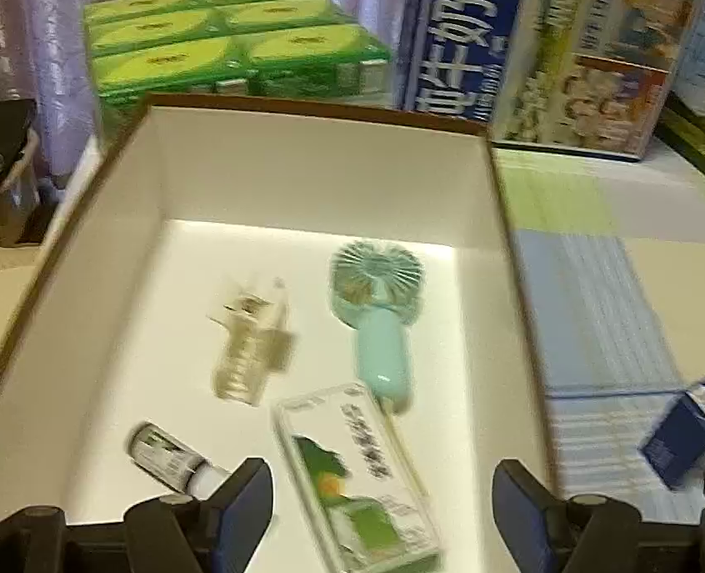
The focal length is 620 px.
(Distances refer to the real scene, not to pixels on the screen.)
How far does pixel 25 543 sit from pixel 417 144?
391 millimetres

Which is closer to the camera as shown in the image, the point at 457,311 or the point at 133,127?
the point at 133,127

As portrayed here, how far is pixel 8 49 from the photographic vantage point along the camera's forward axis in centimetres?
137.9

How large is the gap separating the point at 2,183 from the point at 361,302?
1254mm

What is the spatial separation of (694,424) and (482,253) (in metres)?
0.174

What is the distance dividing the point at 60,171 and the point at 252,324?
1544 millimetres

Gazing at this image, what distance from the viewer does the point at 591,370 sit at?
42.3 cm

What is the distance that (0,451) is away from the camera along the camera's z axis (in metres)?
0.239

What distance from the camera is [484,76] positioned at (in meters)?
0.556

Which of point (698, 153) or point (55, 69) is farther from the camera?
point (55, 69)

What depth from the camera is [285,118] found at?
1.393 ft

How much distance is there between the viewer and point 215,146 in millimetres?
440

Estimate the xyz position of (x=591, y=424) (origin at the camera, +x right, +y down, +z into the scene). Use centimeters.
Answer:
(16.0, 9.2, 38.9)

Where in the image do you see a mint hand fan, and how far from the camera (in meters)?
(377,324), 0.398 meters

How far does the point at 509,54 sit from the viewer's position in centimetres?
54.1

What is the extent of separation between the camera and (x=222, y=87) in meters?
0.487

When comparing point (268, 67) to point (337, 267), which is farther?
point (268, 67)

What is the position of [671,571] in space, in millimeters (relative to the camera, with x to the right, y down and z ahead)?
(50, 45, 82)
